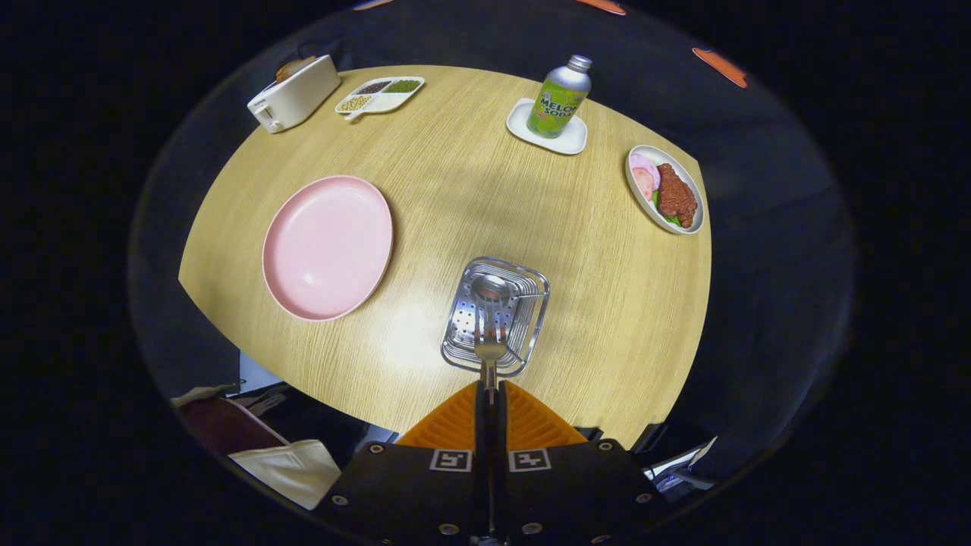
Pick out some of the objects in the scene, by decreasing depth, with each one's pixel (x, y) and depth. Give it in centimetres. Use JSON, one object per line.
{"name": "brown meat piece", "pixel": [676, 198], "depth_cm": 30.8}
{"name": "pink plate", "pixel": [327, 249], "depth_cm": 27.2}

